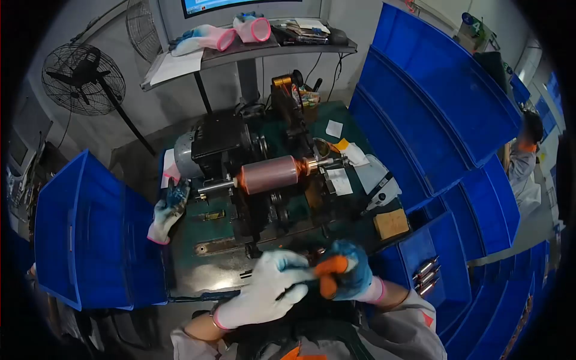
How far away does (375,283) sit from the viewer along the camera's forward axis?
0.246 m

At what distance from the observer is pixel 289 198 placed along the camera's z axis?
0.435 metres

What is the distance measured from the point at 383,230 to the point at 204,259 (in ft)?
1.500

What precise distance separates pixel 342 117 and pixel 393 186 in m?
0.304

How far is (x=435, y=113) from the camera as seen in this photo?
320mm

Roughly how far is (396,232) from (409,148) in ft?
0.767

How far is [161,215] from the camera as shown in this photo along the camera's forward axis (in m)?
0.375

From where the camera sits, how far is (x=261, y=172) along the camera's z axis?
27.6 centimetres

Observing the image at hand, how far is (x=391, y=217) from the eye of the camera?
0.443 meters

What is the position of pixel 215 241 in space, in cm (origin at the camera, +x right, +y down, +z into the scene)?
(-17.6, 15.2, 39.2)

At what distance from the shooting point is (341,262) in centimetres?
19.1

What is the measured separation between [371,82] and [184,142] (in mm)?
565

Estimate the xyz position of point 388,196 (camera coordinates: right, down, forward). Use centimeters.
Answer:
(27.5, 5.6, 46.6)

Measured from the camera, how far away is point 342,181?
1.540 ft

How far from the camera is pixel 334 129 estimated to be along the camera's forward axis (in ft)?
1.928

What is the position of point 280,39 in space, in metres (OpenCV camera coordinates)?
(-0.023, -0.312, 0.333)

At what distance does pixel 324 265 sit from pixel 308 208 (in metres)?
0.228

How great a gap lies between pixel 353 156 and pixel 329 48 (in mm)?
315
